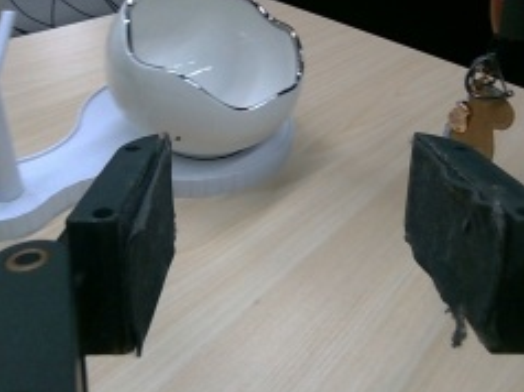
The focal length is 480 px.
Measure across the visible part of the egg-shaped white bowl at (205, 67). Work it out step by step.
True size ≈ 12.8 cm
Edges: (107, 64), (300, 81)
Apparent size = √((300 − 107)² + (81 − 64)²) = 194 px
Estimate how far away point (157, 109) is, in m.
0.289
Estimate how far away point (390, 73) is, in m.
0.516
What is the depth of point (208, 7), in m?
0.358
